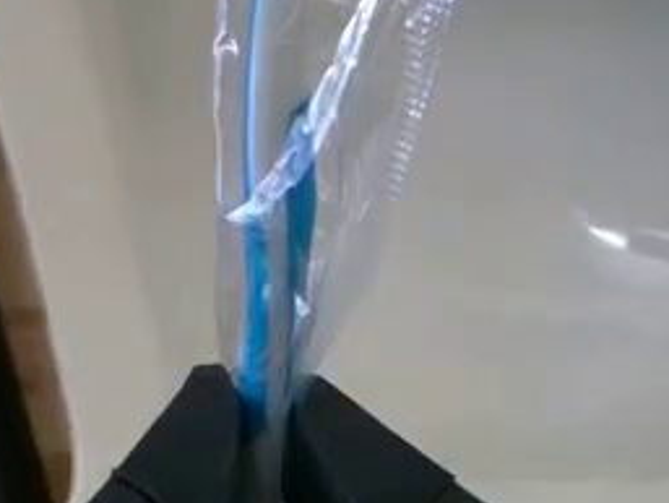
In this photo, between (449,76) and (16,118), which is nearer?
(16,118)

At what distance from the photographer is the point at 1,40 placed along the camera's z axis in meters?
0.160

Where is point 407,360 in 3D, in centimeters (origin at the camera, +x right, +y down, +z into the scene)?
(1.6, 2.5, 20.0)

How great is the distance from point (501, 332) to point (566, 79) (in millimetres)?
55

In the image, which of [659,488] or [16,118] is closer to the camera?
[16,118]

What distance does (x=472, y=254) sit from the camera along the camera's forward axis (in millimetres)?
193

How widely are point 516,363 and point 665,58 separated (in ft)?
0.226

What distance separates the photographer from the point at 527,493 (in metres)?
0.204

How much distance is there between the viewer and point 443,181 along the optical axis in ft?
0.625

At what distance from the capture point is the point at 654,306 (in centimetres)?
18.7

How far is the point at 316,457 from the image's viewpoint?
83 millimetres

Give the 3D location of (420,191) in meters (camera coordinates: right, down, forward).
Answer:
(0.018, -0.013, 0.192)

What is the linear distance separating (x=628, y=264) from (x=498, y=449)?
50 millimetres

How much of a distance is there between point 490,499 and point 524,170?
7.7 cm

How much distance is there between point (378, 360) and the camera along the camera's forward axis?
202 mm

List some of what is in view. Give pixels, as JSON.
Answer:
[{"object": "handle", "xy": [253, 363]}]

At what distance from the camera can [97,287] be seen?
6.82 inches
